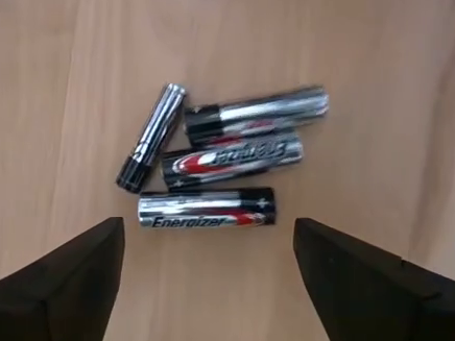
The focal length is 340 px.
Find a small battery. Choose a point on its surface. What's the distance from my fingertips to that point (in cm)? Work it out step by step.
Where the fingertips would meet: pixel (217, 234), depth ≈ 11.0 cm
Small battery: pixel (220, 123), depth ≈ 12.1 cm
Ahead = object depth - fingertip depth = 12.1 - 11.0 = 1.1 cm
Right of the fingertips ≈ 0.2 cm
Down from the fingertips ≈ -3.7 cm
Straight-line distance = √(ahead² + right² + down²) = √(1.1² + 0.2² + (-3.7)²) = 3.9 cm
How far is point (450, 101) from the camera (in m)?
0.124
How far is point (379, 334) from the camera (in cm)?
7.2
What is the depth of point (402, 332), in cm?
6.6
